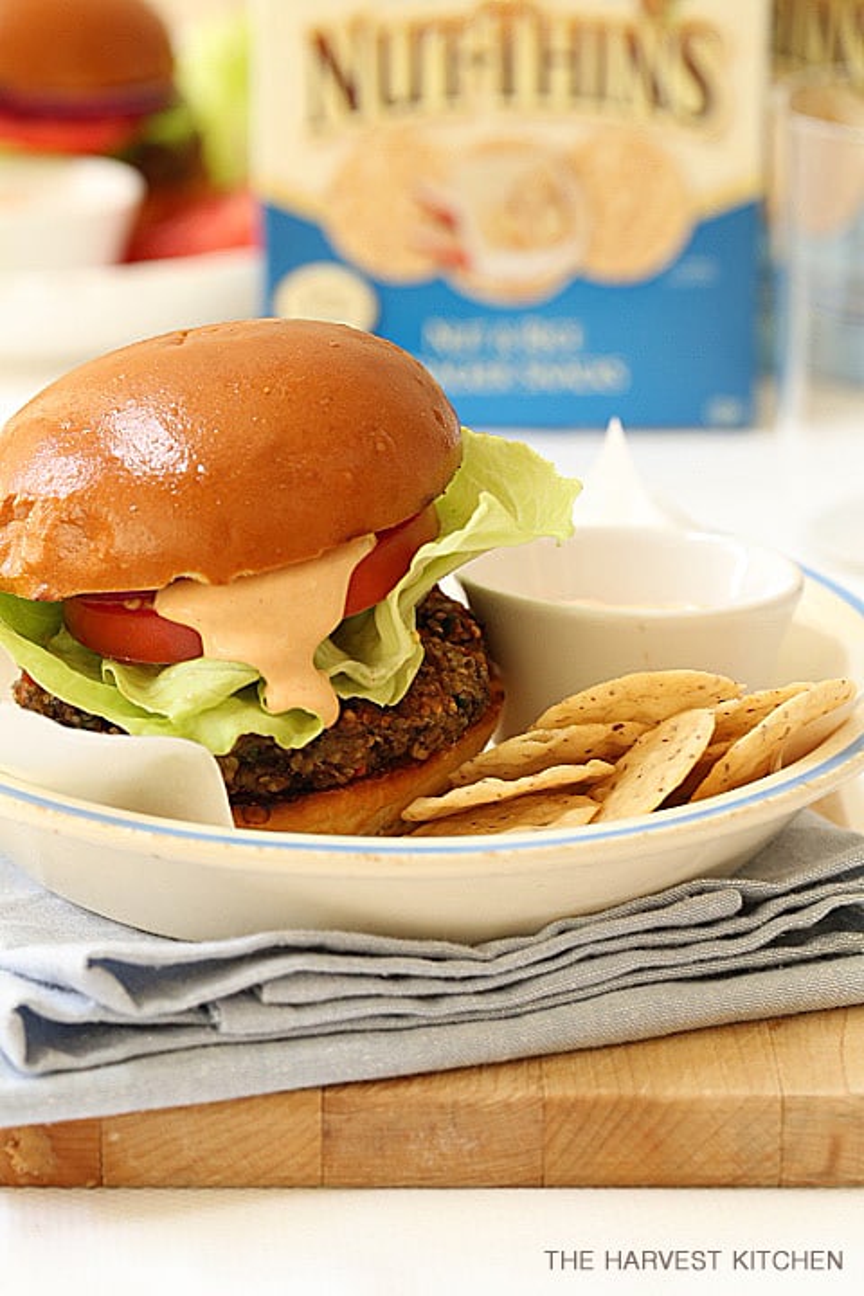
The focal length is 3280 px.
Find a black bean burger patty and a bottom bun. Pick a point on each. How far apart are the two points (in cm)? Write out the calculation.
Black bean burger patty: pixel (357, 722), depth ≈ 67.9 cm
Bottom bun: pixel (373, 792), depth ≈ 67.6 cm
Difference across the image ≈ 1.5 cm
Depth difference = 67.9 - 67.6 = 0.3 cm
Total distance = √(difference across the image² + depth difference²) = √(1.5² + 0.3²) = 1.5 cm
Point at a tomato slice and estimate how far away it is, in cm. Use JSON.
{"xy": [179, 641], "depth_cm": 67.0}
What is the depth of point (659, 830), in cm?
63.5
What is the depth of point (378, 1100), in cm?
62.1
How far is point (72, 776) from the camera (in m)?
0.656
